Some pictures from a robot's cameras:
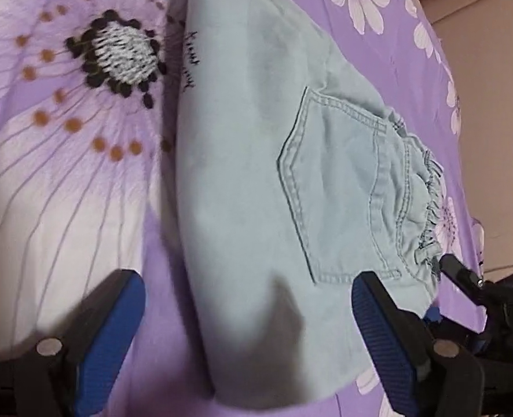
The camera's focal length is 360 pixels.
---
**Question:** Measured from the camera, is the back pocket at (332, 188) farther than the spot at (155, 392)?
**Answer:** yes

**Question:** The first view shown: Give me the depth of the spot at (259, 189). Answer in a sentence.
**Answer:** The range from the camera to the spot at (259, 189) is 0.144 metres.

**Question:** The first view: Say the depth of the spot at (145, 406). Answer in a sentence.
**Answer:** The distance between the lens and the spot at (145, 406) is 0.101 metres.

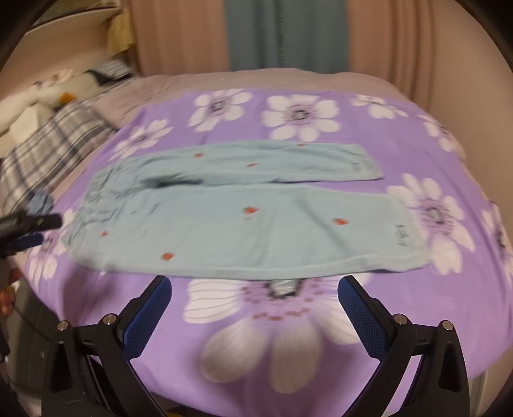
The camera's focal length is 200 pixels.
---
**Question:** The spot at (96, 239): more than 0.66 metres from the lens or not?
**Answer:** no

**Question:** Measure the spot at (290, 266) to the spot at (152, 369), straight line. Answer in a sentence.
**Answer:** As the crow flies, the spot at (290, 266) to the spot at (152, 369) is 0.221 metres.

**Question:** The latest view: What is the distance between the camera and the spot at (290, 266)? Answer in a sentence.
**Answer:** The distance between the lens and the spot at (290, 266) is 0.248 metres.

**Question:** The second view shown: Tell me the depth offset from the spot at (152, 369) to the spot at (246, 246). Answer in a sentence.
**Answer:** The depth offset of the spot at (246, 246) relative to the spot at (152, 369) is 0.116 metres.

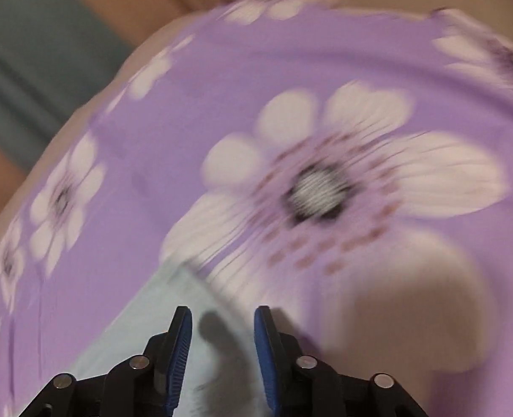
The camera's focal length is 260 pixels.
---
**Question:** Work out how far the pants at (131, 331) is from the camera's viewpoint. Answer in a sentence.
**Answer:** Seen from the camera, the pants at (131, 331) lie at a depth of 0.165 metres.

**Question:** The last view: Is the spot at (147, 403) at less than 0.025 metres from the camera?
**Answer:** no

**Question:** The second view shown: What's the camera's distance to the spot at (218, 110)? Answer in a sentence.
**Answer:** The spot at (218, 110) has a depth from the camera of 0.612 metres.

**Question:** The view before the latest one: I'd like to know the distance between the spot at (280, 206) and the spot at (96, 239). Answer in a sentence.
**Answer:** The real-world distance between the spot at (280, 206) and the spot at (96, 239) is approximately 0.366 metres.

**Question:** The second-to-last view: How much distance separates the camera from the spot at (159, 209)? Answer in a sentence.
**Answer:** The camera sees the spot at (159, 209) at a depth of 0.325 metres.

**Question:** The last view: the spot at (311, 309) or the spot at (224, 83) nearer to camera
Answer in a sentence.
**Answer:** Of the spot at (311, 309) and the spot at (224, 83), nearest the camera position is the spot at (311, 309).

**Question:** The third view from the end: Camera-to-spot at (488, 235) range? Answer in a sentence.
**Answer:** The spot at (488, 235) appears at a camera distance of 1.113 metres.

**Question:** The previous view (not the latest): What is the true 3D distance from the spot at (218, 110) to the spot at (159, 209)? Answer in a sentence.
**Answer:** The segment joining the spot at (218, 110) and the spot at (159, 209) has a length of 0.467 metres.

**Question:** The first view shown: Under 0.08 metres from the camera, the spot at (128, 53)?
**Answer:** no

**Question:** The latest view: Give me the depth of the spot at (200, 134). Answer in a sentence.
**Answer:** The spot at (200, 134) is at a depth of 0.290 metres.

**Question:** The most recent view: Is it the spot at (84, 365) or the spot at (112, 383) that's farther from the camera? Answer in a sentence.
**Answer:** Out of the spot at (84, 365) and the spot at (112, 383), the one further from the camera is the spot at (84, 365).

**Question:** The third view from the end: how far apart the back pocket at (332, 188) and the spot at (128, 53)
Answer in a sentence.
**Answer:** From the back pocket at (332, 188) to the spot at (128, 53) it is 0.120 metres.

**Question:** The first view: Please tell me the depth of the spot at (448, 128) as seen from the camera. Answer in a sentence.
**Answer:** The camera sees the spot at (448, 128) at a depth of 0.780 metres.

